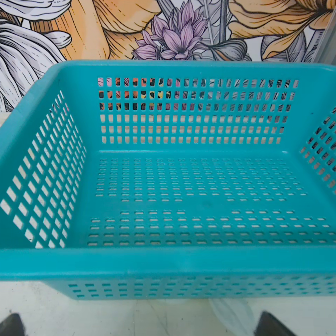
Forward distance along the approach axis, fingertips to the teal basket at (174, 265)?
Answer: Close to 0.012 m.
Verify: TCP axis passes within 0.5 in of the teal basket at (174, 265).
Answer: Nope.
